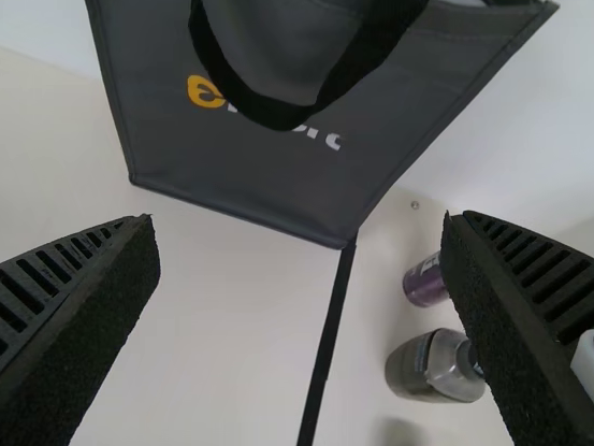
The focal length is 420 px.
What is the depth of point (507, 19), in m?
0.239
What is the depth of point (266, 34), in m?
0.273
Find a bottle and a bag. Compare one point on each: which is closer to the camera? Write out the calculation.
Bottle: at (434, 368), depth ≈ 41.3 cm
Bag: at (284, 11), depth ≈ 25.0 cm
Depths: 25.0 < 41.3
Closer to the camera: bag
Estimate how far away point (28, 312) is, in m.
0.075
